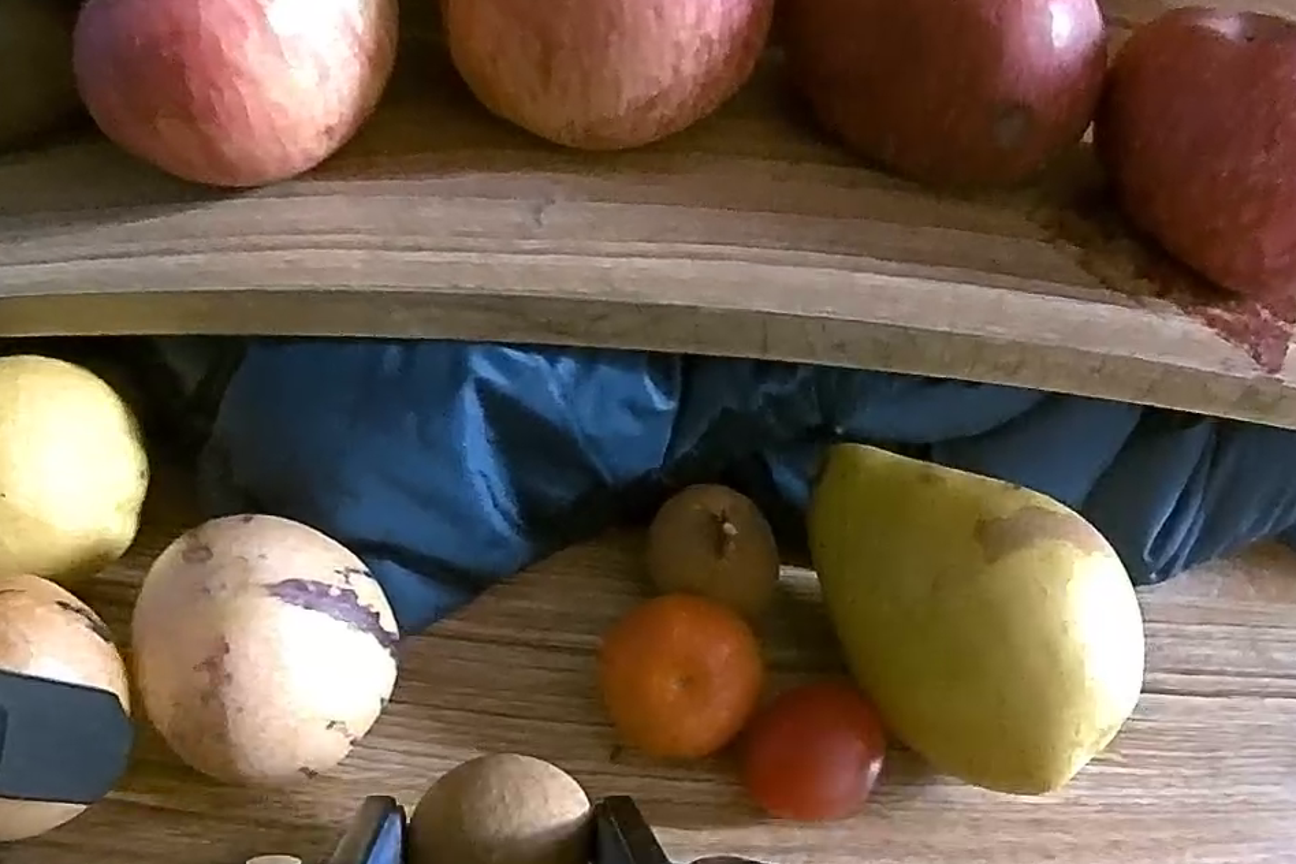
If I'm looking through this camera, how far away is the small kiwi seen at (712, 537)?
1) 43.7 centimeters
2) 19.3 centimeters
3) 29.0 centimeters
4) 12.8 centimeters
2)
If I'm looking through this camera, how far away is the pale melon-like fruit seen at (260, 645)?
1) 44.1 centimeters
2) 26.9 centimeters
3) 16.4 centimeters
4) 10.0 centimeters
3)
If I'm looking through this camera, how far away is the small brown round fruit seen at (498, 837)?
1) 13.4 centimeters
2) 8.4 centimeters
1)
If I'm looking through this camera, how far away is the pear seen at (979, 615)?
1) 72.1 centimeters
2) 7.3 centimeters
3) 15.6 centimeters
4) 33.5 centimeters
3)
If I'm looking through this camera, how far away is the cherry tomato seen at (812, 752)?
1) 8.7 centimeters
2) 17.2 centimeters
2)
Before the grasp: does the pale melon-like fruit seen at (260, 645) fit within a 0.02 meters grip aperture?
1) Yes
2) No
2)
